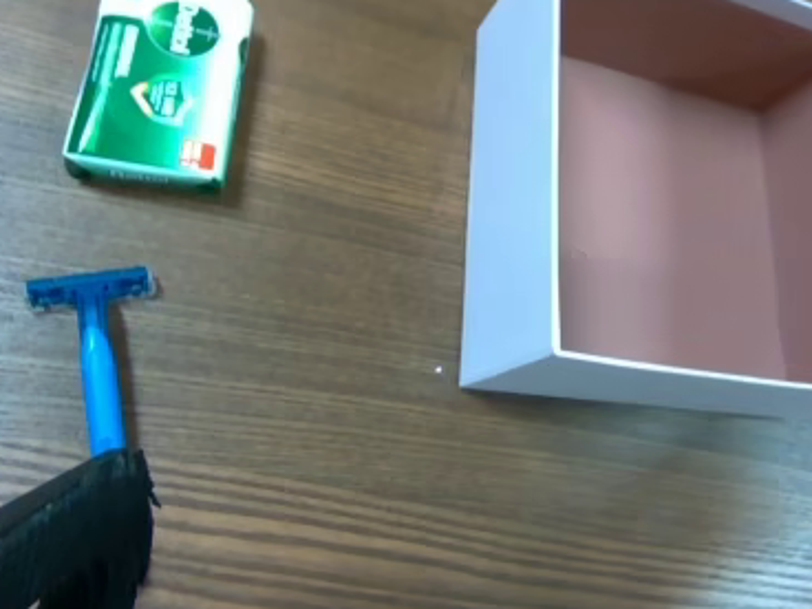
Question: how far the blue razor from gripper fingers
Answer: Approx. 0.220 m

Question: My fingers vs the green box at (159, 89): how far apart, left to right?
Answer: Left 0.131 m

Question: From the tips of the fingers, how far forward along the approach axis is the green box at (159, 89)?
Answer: Approx. 0.202 m

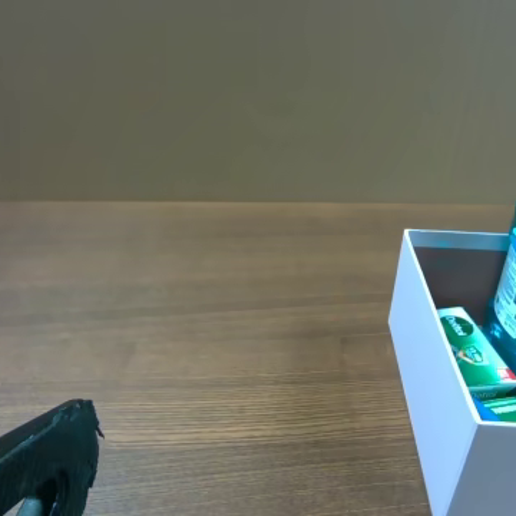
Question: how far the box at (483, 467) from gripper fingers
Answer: Approx. 0.158 m

